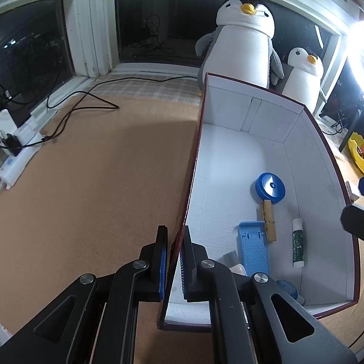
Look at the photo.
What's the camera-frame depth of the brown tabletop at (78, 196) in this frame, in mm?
About 211 mm from the camera.
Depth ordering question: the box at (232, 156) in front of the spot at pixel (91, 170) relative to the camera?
Nope
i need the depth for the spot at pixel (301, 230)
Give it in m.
0.197 m from the camera.
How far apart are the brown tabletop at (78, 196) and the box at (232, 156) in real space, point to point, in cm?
Somewhere around 24.5 cm.
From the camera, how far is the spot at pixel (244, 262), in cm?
About 17.8 cm from the camera.
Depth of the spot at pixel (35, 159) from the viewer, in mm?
Close to 241 mm.
